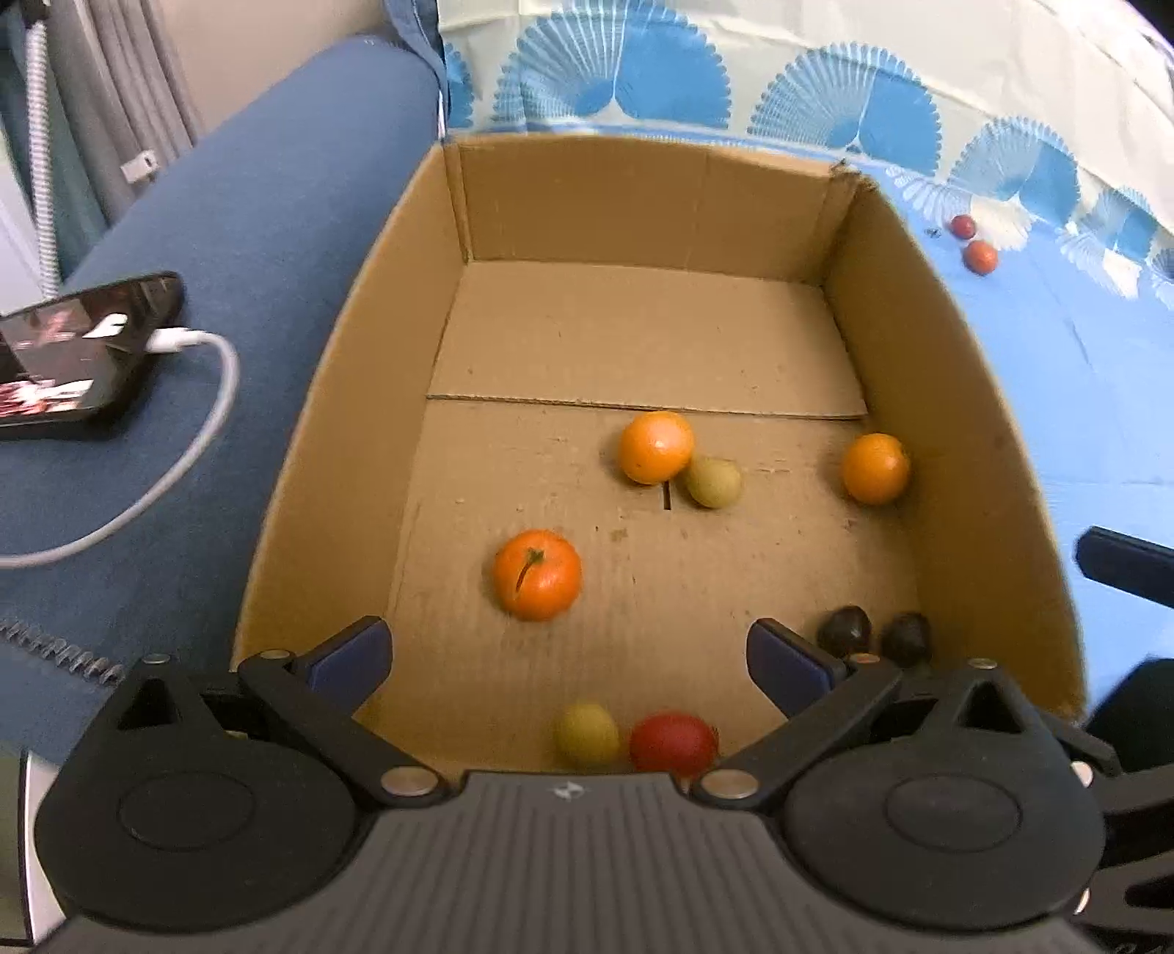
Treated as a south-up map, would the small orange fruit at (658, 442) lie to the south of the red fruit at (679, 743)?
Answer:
yes
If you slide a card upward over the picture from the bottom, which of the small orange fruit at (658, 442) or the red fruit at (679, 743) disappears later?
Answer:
the small orange fruit
